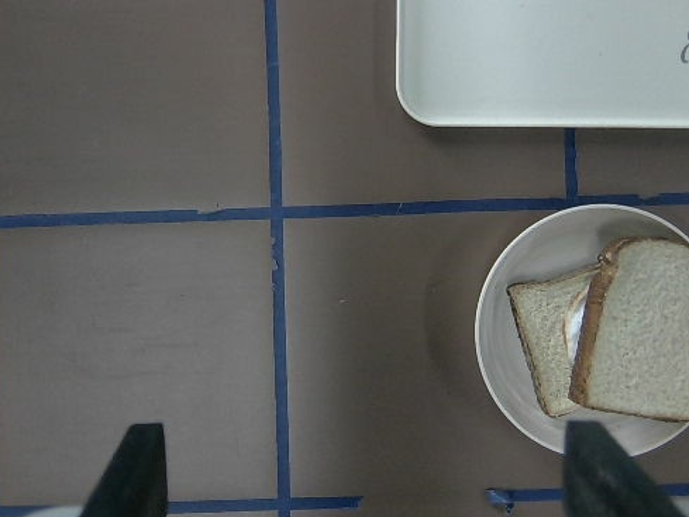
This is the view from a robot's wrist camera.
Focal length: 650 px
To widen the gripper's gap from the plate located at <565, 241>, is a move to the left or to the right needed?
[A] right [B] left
[B] left

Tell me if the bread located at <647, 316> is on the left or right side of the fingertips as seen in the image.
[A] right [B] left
[A] right

